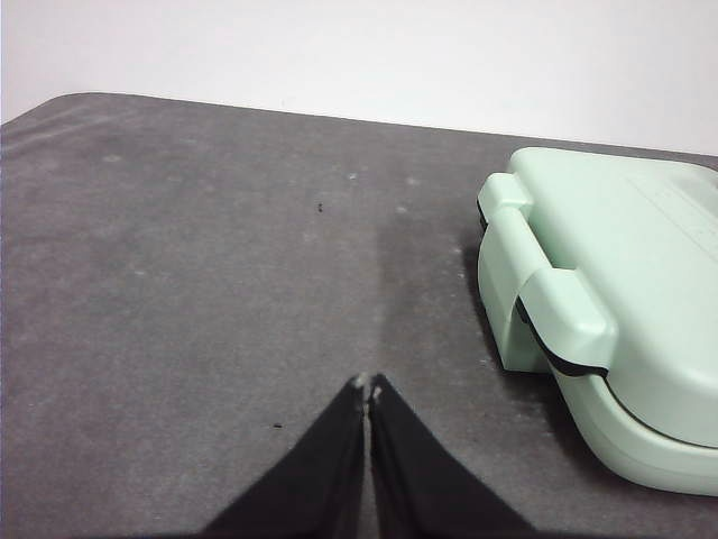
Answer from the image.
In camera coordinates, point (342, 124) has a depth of 66.7 cm.
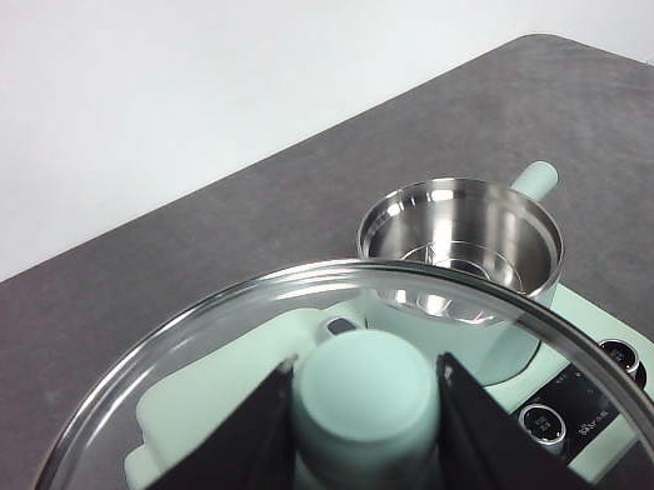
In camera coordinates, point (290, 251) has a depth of 65.5 cm.
